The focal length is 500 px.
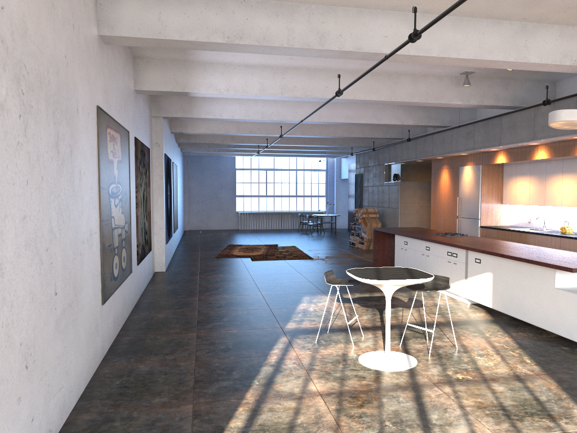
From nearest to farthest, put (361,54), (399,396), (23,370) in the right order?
(23,370) < (399,396) < (361,54)

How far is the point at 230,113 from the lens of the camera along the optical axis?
11.3 meters

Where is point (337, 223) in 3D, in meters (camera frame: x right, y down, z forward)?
(1.42, -0.20, 25.23)

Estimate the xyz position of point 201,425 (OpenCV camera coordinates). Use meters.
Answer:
(-0.83, 1.52, 3.84)

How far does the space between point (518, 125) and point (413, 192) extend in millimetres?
5846

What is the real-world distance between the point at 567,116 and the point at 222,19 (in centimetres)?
417

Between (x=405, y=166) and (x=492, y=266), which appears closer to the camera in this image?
(x=492, y=266)

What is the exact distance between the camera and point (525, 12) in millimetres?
6008

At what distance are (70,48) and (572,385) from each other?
539cm

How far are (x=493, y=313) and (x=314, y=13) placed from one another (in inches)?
194

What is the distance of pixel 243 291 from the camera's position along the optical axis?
9104 millimetres

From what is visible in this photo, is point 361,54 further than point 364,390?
Yes

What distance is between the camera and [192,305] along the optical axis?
25.9ft

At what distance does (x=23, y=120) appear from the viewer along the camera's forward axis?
307cm

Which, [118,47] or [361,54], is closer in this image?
[361,54]

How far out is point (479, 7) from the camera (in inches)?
230

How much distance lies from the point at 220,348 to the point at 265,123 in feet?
31.8

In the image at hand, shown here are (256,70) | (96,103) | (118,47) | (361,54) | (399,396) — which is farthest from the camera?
(256,70)

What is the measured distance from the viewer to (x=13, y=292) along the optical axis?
2.88 m

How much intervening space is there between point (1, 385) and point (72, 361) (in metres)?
1.50

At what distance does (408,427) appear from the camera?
382 centimetres

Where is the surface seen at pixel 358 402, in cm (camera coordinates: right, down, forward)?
(42, 150, 426)

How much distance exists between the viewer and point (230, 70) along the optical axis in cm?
847
